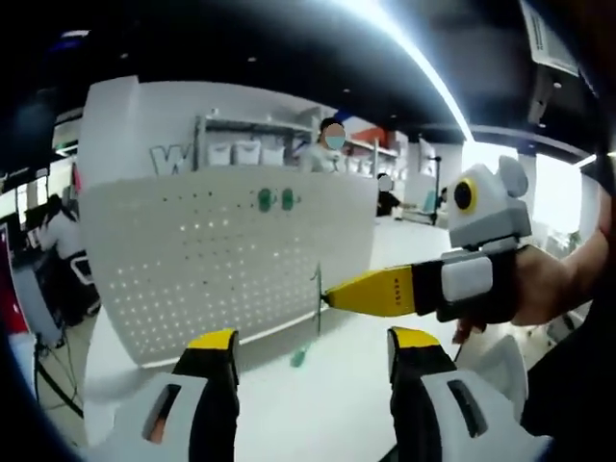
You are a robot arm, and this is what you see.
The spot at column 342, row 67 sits 209.3 cm from the camera.
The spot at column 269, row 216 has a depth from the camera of 38.7 cm.
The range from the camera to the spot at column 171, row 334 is 29.9 cm.
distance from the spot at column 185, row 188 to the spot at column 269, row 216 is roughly 16.9 cm
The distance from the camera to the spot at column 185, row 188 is 27.4 cm.
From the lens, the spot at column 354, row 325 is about 49.6 cm away.
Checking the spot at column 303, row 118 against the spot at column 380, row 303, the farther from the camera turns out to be the spot at column 303, row 118.
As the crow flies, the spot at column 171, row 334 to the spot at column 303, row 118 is 330.4 cm.
